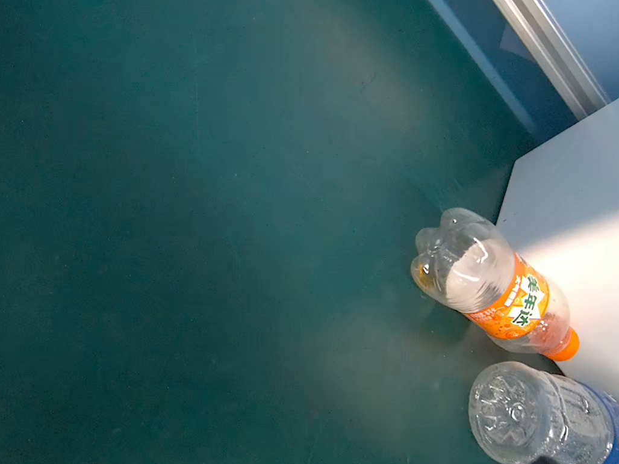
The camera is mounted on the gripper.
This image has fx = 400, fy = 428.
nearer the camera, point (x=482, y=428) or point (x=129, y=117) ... point (x=129, y=117)
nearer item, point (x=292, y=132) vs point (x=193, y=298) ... point (x=193, y=298)
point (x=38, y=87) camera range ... 18 cm
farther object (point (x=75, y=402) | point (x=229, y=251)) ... point (x=229, y=251)
